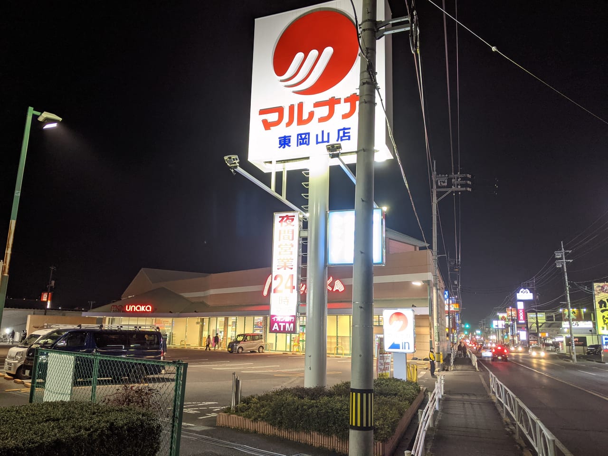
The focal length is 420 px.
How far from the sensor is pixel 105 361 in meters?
16.0

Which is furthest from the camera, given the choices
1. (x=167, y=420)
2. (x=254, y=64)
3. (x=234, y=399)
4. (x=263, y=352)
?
(x=263, y=352)

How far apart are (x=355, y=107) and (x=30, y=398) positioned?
10656 mm

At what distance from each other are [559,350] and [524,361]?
3615 cm

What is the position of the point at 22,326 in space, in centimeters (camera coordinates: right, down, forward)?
(-3863, 1351, 5816)

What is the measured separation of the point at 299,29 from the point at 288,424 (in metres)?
12.0

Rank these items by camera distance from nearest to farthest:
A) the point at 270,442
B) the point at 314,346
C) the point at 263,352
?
the point at 270,442 → the point at 314,346 → the point at 263,352

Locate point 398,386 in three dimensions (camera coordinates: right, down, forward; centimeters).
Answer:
(289, 483, 1293)

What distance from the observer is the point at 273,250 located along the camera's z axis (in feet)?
44.3

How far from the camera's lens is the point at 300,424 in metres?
8.32

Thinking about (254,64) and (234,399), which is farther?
(254,64)

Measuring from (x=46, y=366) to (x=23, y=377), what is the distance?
10584mm

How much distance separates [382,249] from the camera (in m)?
11.9

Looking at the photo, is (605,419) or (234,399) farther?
(605,419)

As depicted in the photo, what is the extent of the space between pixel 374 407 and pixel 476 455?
2.32 metres

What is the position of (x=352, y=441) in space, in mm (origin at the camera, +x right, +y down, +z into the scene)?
(641, 2846, 5645)

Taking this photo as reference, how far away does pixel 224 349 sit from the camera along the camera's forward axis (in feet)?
153

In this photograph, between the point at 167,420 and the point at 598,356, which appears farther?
the point at 598,356

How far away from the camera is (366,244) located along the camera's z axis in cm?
614

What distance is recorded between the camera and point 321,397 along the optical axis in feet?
31.5

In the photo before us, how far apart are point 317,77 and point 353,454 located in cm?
1109

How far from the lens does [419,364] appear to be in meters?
32.5

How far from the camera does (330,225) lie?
12.7m
